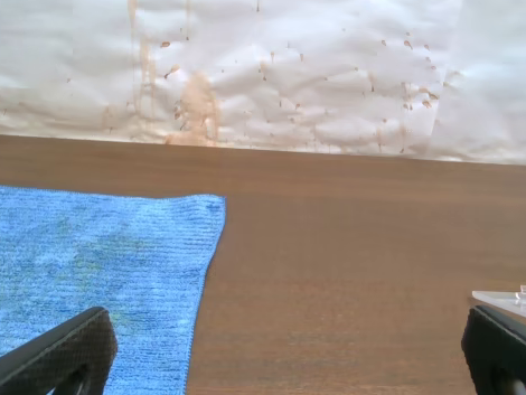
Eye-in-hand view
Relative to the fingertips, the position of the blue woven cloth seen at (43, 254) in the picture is higher.
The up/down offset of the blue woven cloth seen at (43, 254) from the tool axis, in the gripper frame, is 136 mm down.
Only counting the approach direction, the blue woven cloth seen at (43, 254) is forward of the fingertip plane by 203 mm.
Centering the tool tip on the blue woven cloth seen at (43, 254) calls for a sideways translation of 246 mm to the left.
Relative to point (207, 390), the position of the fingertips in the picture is higher.
